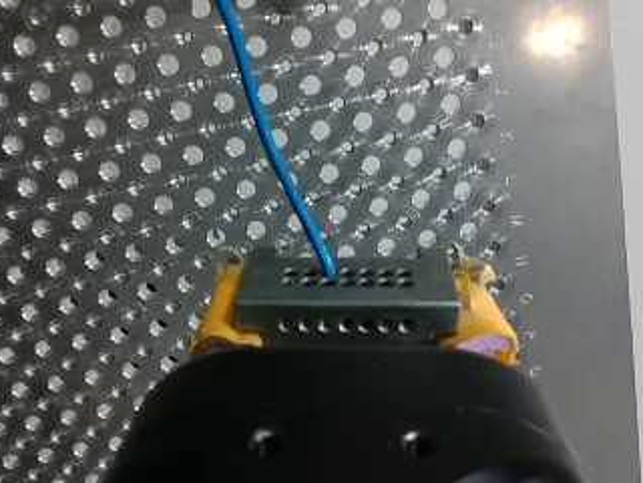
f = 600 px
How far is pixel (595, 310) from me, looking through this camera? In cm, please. Close to 32.2 centimeters.
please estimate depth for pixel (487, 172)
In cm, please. Roughly 30.5 centimeters from the viewpoint.
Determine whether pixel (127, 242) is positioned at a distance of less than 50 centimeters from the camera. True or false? true
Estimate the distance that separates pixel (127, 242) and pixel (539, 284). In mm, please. Estimated: 214 millimeters.
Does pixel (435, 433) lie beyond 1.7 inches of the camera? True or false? true
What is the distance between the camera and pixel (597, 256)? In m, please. That's 0.314 meters.
